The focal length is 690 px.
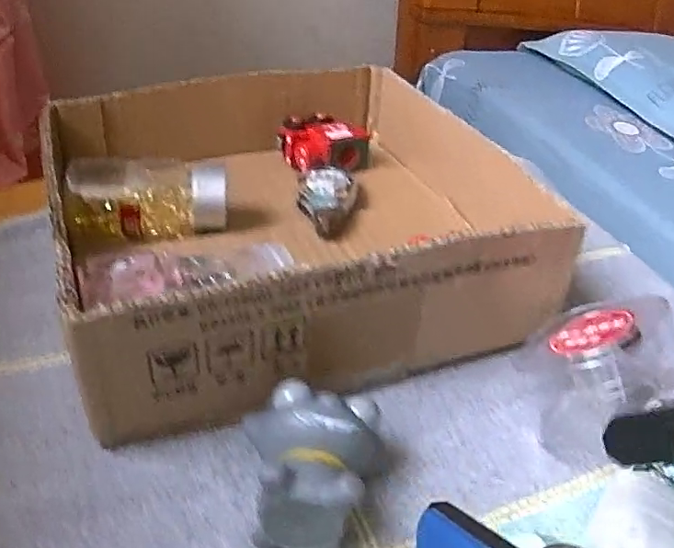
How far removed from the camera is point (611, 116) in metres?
1.04

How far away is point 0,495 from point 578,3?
53.41 inches

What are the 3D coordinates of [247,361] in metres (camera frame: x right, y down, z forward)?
(-0.038, 0.037, 0.287)

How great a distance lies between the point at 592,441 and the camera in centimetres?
28.1

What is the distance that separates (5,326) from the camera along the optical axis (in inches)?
13.48

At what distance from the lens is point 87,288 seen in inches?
12.24

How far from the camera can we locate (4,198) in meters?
0.46

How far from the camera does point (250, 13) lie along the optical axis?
48.40 inches

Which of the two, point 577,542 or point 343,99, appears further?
point 343,99

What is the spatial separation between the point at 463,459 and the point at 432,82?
38.72 inches

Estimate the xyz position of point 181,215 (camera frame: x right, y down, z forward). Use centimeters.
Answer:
(-8.7, -3.4, 38.1)

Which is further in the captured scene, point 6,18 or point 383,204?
point 6,18

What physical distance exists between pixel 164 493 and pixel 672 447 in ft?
0.65

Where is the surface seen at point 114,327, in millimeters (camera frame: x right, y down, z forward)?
(-83, 20, 248)

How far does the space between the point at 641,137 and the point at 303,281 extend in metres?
0.89

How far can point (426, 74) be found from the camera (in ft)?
3.93

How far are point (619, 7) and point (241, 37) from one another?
0.80 metres

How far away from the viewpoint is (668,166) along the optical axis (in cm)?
90.3

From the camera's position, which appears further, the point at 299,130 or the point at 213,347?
the point at 299,130

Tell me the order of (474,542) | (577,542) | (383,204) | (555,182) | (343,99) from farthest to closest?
1. (555,182)
2. (343,99)
3. (383,204)
4. (577,542)
5. (474,542)

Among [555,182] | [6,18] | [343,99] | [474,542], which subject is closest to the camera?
[474,542]

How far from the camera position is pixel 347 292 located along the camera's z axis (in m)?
0.29

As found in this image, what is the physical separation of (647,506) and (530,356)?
0.436ft
